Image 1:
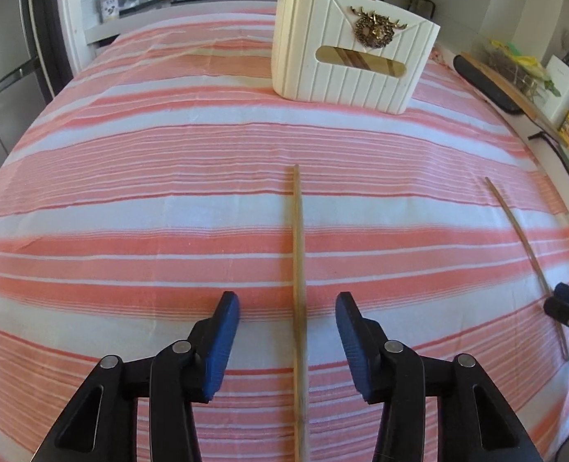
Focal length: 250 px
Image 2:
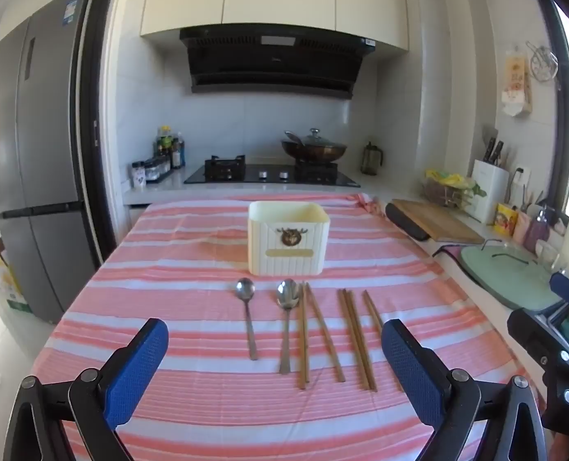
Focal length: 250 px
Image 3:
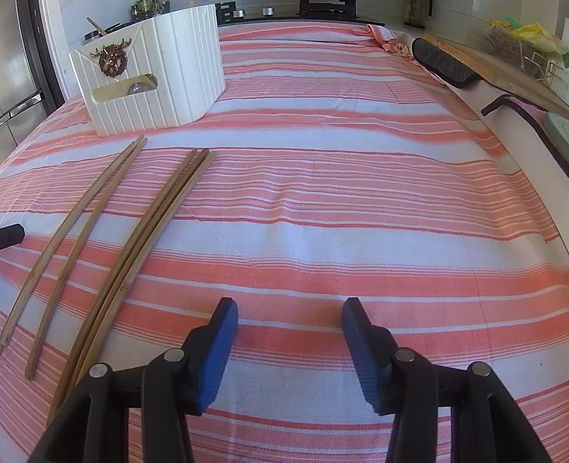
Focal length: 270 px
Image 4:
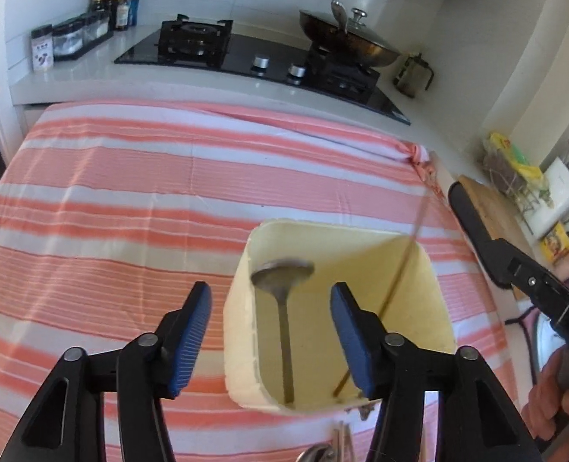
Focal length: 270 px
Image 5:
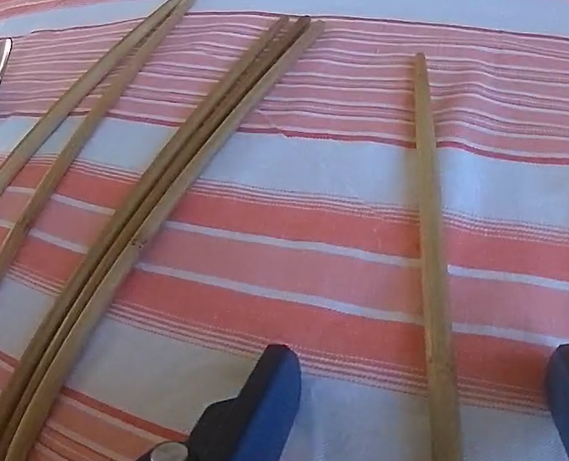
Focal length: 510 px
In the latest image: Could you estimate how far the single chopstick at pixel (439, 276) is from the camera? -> Approx. 5.1 in
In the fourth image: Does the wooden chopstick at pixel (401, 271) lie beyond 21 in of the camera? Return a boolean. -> False
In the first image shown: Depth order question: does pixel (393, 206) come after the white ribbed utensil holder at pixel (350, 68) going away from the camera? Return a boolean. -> False
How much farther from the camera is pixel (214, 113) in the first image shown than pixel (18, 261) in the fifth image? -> 1.5 in
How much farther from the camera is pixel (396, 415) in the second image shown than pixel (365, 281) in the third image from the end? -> 4.1 in
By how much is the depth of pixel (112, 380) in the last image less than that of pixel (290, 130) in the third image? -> 3.7 in
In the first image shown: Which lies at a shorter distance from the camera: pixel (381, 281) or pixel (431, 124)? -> Pixel (381, 281)
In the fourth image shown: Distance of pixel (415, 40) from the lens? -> Approx. 31.5 in
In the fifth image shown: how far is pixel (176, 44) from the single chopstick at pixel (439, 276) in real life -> Approx. 7.1 in
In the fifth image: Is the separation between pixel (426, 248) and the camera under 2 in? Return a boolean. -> False
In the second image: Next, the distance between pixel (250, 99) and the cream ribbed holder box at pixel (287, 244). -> Approx. 44.6 in
